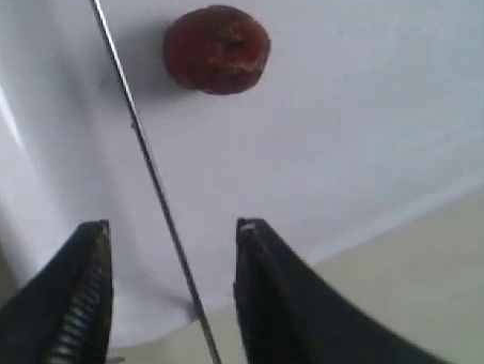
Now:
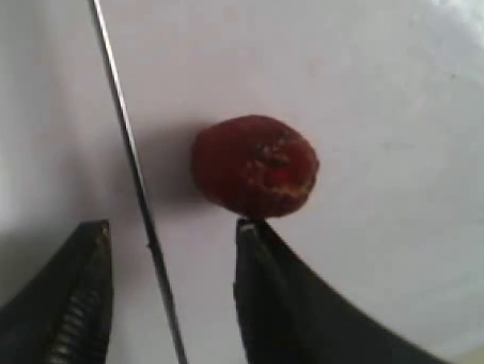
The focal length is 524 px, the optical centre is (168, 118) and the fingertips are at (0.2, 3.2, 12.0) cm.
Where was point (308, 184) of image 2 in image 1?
[261, 59]
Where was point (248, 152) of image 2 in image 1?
[207, 35]
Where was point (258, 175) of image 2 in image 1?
[216, 54]
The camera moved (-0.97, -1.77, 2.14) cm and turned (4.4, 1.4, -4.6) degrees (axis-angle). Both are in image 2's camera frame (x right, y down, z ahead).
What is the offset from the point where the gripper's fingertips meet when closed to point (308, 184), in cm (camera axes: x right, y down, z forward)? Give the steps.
Match in image 1: (261, 59)
Lens distortion: small
Corrected for the turn = (261, 59) rotated by (-4.4, -1.4, 4.6) degrees = (250, 107)
Disparity in y = 107 - 184 = -77 px
Pixels from centre = 107 - 118 = -11 px
Depth = (focal length × move down - pixels from centre × move ahead) / disparity = (524 × (-1.77) - (-11) × 2.14) / (-77) = (-927.48 - (-23.54)) / (-77) = -903.94 / (-77) = 11.7 cm
Right of the camera = (x - centre x) × depth / focal length = (308 - 168) × 11.7 / 524 = 3.1 cm
Down from the camera = (y - centre y) × depth / focal length = (184 - 118) × 11.7 / 524 = 1.5 cm
Offset = (right, down, depth) - fingertips = (3.1, 1.5, 11.7) - (0.2, 3.2, 12.0) = (2.9, -1.7, -0.3) cm
Between the fingers? maybe
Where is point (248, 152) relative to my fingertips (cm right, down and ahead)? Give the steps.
Match in image 1: (207, 35)
Lens distortion: small
Corrected for the turn = (207, 35) rotated by (-4.4, -1.4, 4.6) degrees = (199, 79)
Disparity in y = 79 - 152 = -73 px
Pixels from centre = 79 - 118 = -39 px
Depth = (focal length × move down - pixels from centre × move ahead) / disparity = (524 × (-1.77) - (-39) × 2.14) / (-73) = (-927.48 - (-83.46)) / (-73) = -844.02 / (-73) = 11.6 cm
Right of the camera = (x - centre x) × depth / focal length = (248 - 168) × 11.6 / 524 = 1.8 cm
Down from the camera = (y - centre y) × depth / focal length = (152 - 118) × 11.6 / 524 = 0.8 cm
Offset = (right, down, depth) - fingertips = (1.8, 0.8, 11.6) - (0.2, 3.2, 12.0) = (1.6, -2.4, -0.4) cm
Between the fingers? no
